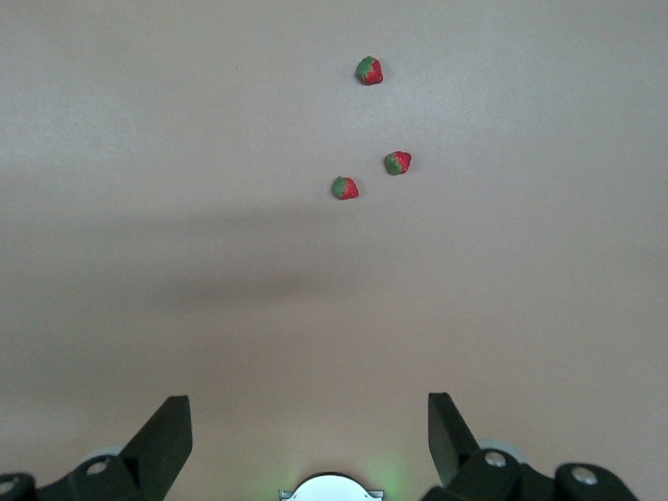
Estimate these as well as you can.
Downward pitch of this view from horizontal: 76 degrees
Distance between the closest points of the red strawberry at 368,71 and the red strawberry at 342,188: 126 mm
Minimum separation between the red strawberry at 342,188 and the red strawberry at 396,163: 49 mm
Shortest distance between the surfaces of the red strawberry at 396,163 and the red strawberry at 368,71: 93 mm
